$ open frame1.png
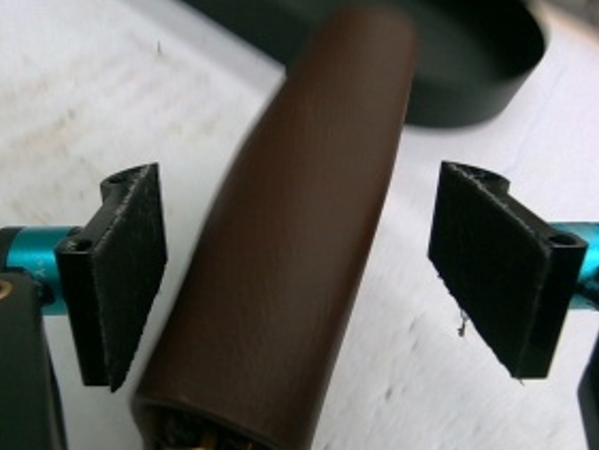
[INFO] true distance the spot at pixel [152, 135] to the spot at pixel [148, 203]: 9.8 centimetres
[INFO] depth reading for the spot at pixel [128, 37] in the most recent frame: 21.7 centimetres
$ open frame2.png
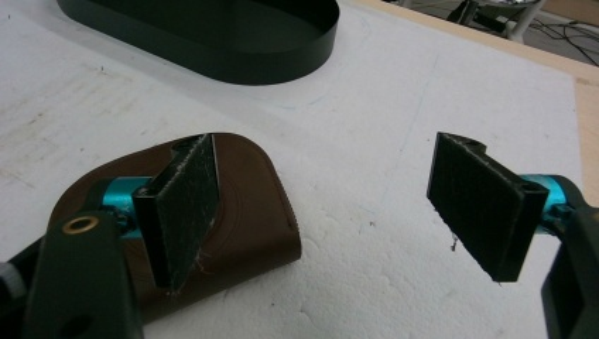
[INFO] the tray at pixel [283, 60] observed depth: 23.6 centimetres
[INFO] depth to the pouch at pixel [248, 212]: 14.7 centimetres
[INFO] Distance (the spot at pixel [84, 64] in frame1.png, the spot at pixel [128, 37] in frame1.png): 3.0 centimetres
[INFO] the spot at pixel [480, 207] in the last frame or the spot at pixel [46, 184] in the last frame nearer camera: the spot at pixel [480, 207] in the last frame
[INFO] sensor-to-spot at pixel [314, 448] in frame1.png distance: 13.5 centimetres
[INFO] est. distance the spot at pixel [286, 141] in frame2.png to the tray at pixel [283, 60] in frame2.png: 6.9 centimetres
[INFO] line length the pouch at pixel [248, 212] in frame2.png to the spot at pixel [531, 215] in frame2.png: 11.0 centimetres
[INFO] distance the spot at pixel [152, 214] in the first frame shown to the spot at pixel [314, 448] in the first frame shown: 8.4 centimetres
